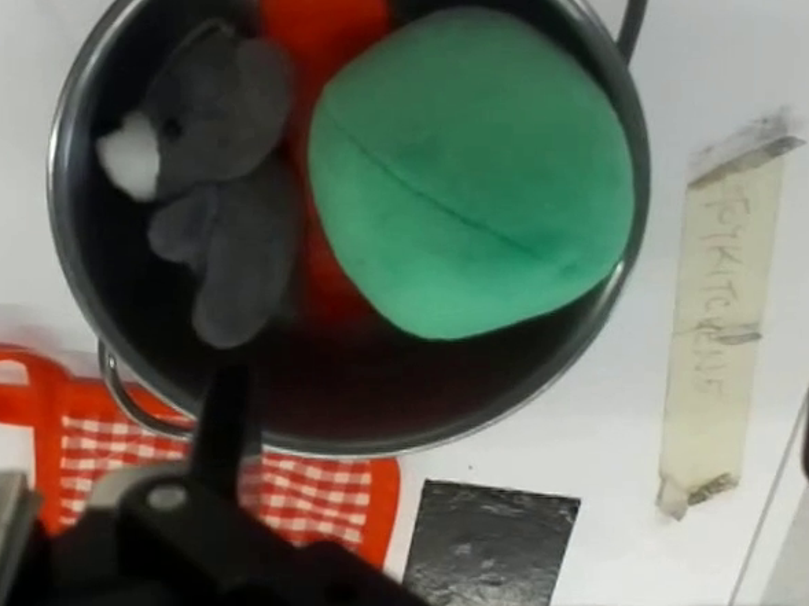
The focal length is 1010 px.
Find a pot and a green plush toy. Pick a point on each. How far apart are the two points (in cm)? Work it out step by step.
Pot: pixel (379, 396), depth: about 23.4 cm
Green plush toy: pixel (471, 166), depth: about 17.7 cm
Offset across the image: about 4.9 cm
Depth offset = 23.4 - 17.7 = 5.7 cm
Straight-line distance = sqrt(offset across the image^2 + depth offset^2) = sqrt(4.9^2 + 5.7^2) = 7.5 cm
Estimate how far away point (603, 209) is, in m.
0.181
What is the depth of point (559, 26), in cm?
19.4
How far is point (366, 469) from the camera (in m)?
0.286
